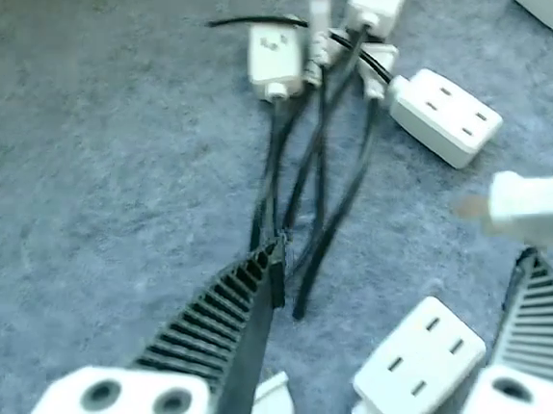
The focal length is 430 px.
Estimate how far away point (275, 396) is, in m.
0.178
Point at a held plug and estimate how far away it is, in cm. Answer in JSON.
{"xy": [549, 207], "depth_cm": 9.2}
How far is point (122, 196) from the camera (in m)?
0.235
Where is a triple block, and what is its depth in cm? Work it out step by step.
Pixel: (445, 116)
Edge pixels: (395, 79), (482, 145)
Apparent size = √((482 − 395)² + (145 − 79)²) = 109 px
Real size ≈ 5.4 cm
Distance = focal length × real size ÷ apparent size = 430 × 5.4 ÷ 109 = 21.3 cm
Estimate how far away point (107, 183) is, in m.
0.240
